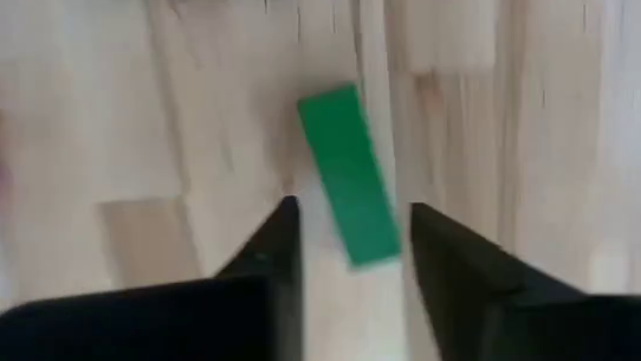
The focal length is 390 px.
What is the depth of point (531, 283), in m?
0.063
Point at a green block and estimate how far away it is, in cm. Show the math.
Position in the image: (331, 114)
Endpoints: (325, 93), (374, 262)
Span in the image = √((374 - 325)² + (262 - 93)²) = 176 px
Real span ≈ 7.0 cm
Depth = focal length · real span / span in the image = 390 · 7.0 / 176 = 15.5 cm
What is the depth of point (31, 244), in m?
0.172
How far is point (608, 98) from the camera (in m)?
0.160
